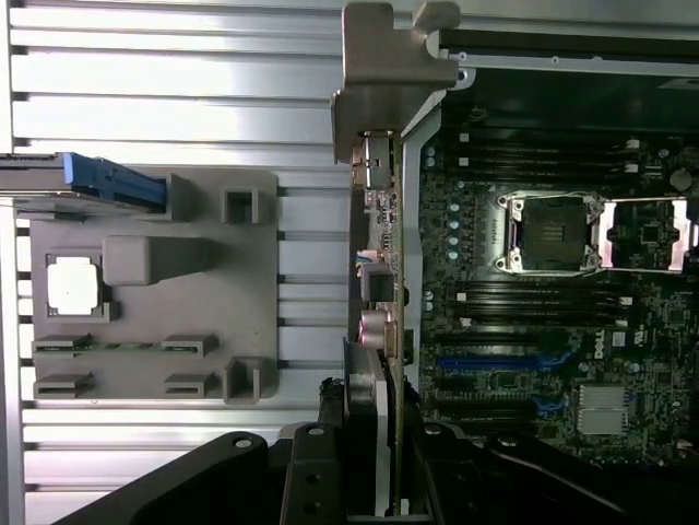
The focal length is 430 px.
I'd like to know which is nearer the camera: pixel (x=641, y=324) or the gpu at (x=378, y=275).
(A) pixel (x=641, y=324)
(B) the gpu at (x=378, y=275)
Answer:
(B)
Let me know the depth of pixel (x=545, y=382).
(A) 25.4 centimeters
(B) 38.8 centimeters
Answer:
(B)
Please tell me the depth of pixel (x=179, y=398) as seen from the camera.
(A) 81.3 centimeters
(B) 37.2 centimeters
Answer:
(B)
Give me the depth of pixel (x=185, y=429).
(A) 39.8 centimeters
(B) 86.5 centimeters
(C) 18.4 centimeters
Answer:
(A)
